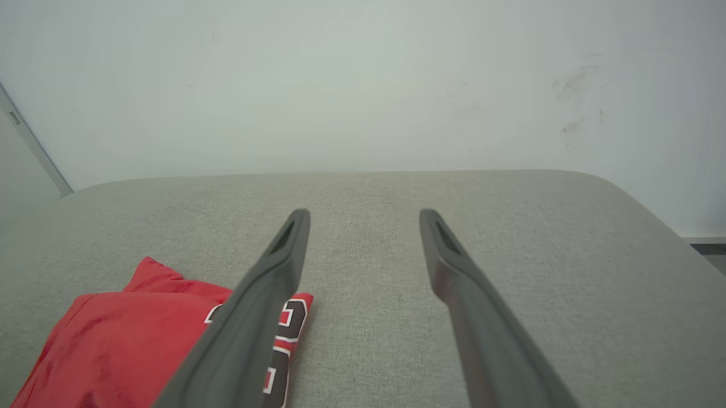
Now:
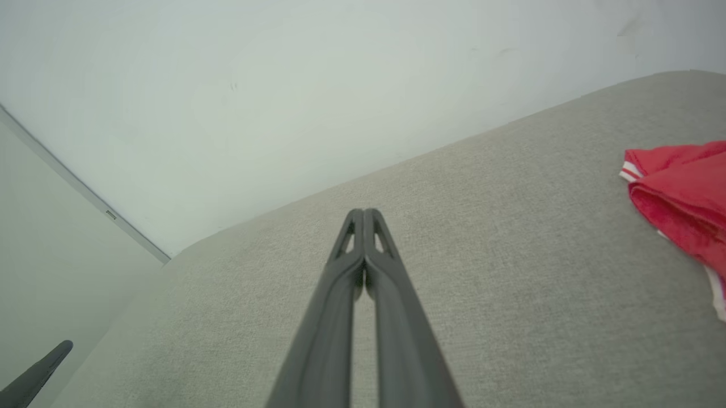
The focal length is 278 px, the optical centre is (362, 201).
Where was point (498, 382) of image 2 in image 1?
[397, 387]
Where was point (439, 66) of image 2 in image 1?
[419, 99]
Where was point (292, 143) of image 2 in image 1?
[257, 115]
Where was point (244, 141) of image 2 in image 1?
[205, 95]
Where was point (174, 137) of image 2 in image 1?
[126, 61]
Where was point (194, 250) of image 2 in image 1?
[109, 190]
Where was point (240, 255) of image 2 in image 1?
[167, 211]
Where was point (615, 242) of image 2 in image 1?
[513, 294]
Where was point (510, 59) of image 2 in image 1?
[476, 117]
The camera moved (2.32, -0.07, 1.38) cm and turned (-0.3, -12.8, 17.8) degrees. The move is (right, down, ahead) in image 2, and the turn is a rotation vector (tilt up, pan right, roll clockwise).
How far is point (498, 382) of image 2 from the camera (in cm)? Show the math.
In image 1: (397, 387)
Lens distortion: small
Without the rotation = (397, 387) rotated by (0.3, 12.8, -17.8) degrees = (523, 369)
Shift in x = 523 - 498 = 25 px
Pixels from centre = 523 - 362 = 161 px
Depth = (focal length * move right - pixels from centre * move ahead) / shift = (278 * 2.32 - 161 * 1.38) / 25 = (644.96 - 222.18) / 25 = 422.78 / 25 = 16.9 cm
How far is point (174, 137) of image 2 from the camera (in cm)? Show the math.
In image 1: (126, 61)
Lens distortion: too large to triangulate
Depth ~ 74.8 cm
